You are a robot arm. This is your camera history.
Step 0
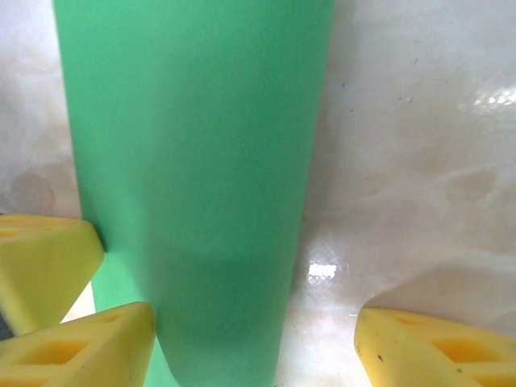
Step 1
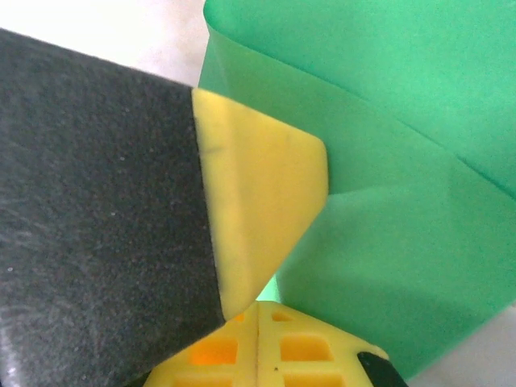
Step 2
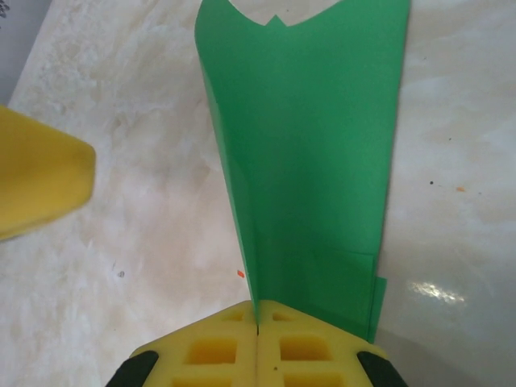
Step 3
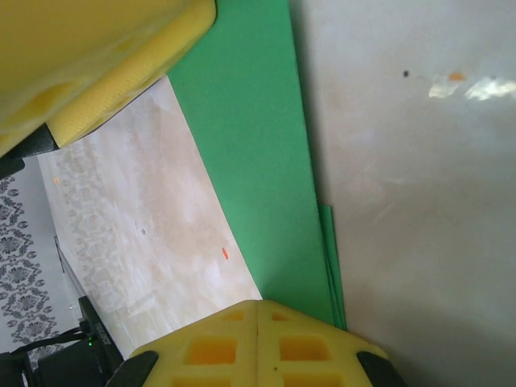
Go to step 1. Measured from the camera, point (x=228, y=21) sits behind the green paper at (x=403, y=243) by 0.020 m.
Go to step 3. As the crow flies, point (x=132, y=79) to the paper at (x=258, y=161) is 0.034 m.
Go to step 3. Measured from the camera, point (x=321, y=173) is 0.068 m away.
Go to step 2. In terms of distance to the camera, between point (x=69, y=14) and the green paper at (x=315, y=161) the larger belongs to point (x=69, y=14).
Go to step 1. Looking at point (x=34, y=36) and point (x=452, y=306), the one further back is point (x=34, y=36).
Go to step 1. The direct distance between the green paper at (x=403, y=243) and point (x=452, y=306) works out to 0.015 m.
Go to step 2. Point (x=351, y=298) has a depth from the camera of 0.094 m.
